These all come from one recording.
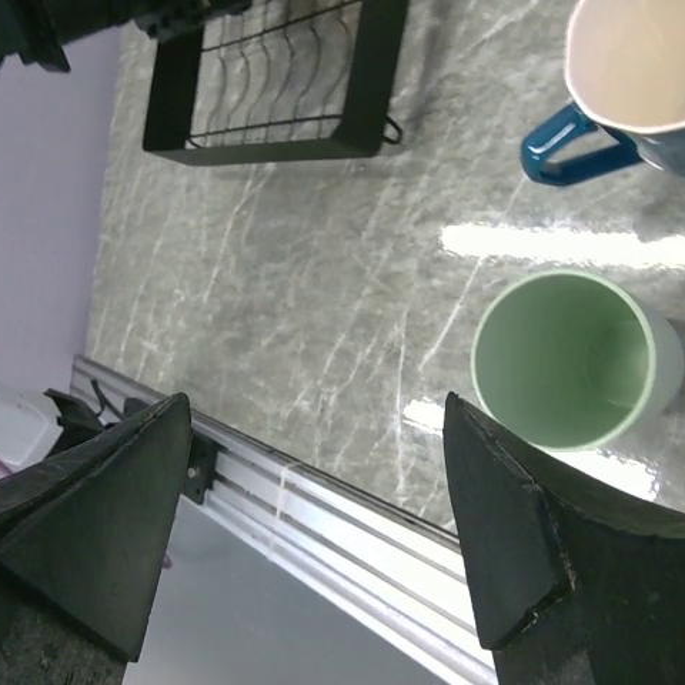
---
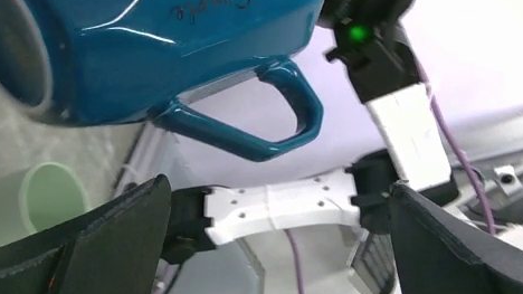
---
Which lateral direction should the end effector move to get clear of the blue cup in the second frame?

right

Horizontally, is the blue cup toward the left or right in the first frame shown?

right

